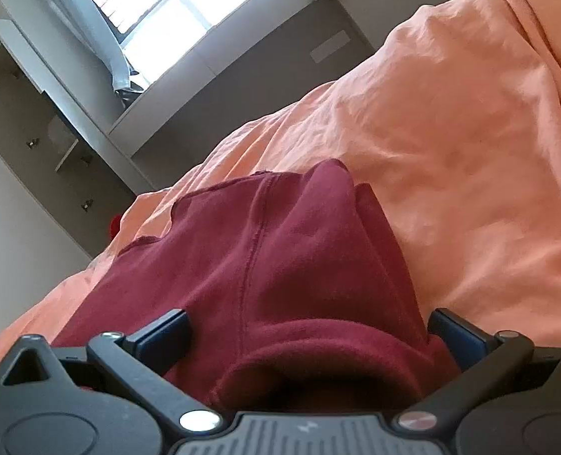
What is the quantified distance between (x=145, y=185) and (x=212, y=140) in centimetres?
59.9

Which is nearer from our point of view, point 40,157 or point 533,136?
point 533,136

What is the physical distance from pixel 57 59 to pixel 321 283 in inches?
90.62

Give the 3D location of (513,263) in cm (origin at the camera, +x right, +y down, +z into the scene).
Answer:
(9.8, 1.6, 13.4)

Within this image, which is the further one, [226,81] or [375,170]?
[226,81]

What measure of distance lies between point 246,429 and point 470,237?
0.486 ft

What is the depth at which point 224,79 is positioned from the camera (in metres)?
2.080

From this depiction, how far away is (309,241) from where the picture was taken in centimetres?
13.0

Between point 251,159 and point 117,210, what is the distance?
208.8 centimetres

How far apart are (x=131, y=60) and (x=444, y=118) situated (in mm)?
2430

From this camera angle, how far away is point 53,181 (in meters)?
1.974

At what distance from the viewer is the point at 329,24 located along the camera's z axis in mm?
1880

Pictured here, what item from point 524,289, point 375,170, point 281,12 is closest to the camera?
point 524,289

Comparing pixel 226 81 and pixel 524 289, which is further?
pixel 226 81

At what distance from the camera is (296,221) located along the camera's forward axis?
0.470 feet

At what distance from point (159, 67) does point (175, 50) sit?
0.162 m

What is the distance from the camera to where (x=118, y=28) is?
6.952 feet

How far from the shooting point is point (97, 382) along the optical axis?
7.5cm

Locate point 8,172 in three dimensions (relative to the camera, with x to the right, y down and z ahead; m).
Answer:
(-1.598, -0.313, 1.724)

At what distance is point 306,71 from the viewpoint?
2045mm

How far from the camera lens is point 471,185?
0.189m

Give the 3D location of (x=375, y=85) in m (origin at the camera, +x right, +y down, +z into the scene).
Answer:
(0.077, -0.118, 0.284)

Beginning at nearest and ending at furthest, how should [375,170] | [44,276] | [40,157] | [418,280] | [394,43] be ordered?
[418,280]
[375,170]
[394,43]
[44,276]
[40,157]
